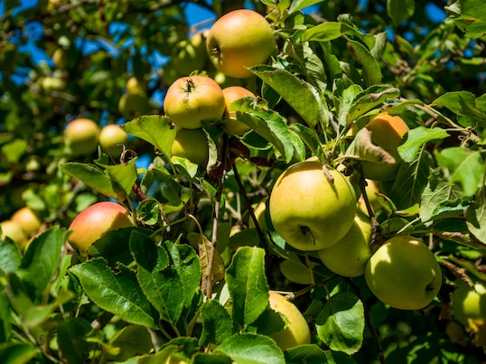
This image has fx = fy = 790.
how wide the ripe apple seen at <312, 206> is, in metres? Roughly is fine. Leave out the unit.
0.07

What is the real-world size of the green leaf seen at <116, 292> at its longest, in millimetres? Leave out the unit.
78

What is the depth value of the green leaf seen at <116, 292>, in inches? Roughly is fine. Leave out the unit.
24

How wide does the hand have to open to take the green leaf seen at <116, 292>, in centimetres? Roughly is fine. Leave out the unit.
4

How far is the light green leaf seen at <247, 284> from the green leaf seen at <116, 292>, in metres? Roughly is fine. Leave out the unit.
0.10

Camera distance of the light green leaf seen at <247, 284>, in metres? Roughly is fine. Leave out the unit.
0.61

